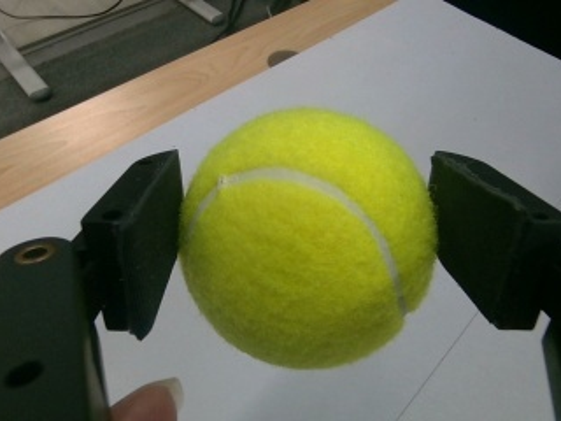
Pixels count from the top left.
### distance from camera to the point at [218, 85]?
[a] 118 millimetres
[b] 430 millimetres
[c] 225 millimetres
[d] 62 millimetres
[b]

### distance from camera to the point at [125, 323]?
[a] 145 millimetres
[b] 268 millimetres
[c] 78 millimetres
[c]

### distance from camera to the point at [332, 78]?
[a] 287 millimetres
[b] 414 millimetres
[c] 599 millimetres
[b]

### distance from camera to the point at [379, 67]?
[a] 432 millimetres
[b] 742 millimetres
[c] 147 millimetres
[d] 252 millimetres
[a]

### distance from camera to the point at [113, 106]?
[a] 238 millimetres
[b] 399 millimetres
[b]

### distance from camera to the point at [81, 176]?
[a] 318 millimetres
[b] 551 millimetres
[a]

